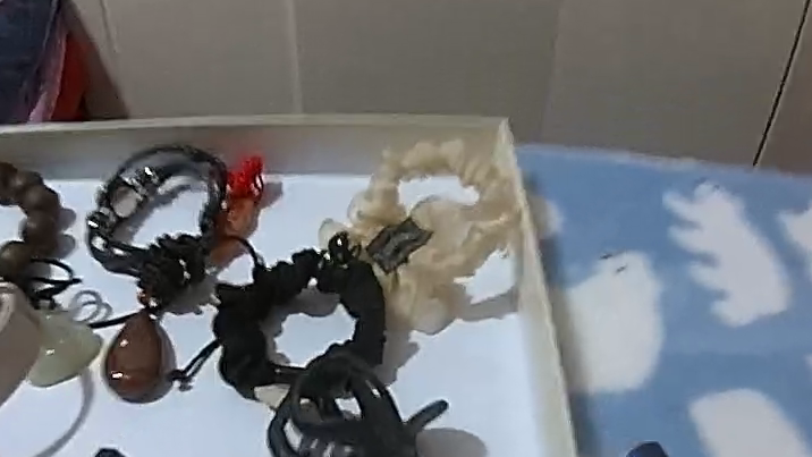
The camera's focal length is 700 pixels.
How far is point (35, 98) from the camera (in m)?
0.91
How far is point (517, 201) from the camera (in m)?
0.27
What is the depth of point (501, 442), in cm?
23.6
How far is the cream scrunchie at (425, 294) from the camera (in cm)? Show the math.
Actual size ≈ 5.7 cm
Opposite edges: (373, 177), (478, 269)
Size in pixels = √((478 − 373)² + (269 − 177)²) = 140 px
Distance = focal length × actual size ÷ size in pixels = 700 × 5.7 ÷ 140 = 28.5 cm
